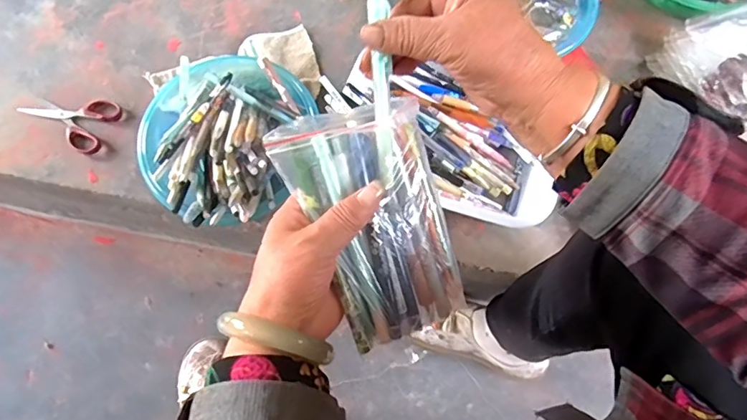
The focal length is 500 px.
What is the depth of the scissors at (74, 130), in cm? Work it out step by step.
Edge pixels: (18, 107), (90, 155)
Actual size parallel to the image plane ≈ 12.6 cm
Size in pixels = √((90 - 18)² + (155 - 107)²) = 87 px
Distance from the camera = focal length × actual size / size in pixels = 500 × 12.6 / 87 = 72.4 cm
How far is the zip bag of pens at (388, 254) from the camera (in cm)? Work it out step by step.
Edge pixels: (335, 113), (428, 325)
Actual size parallel to the image plane ≈ 15.8 cm
Size in pixels = √((428 - 335)² + (325 - 113)²) = 232 px
Distance from the camera = focal length × actual size / size in pixels = 500 × 15.8 / 232 = 34.1 cm
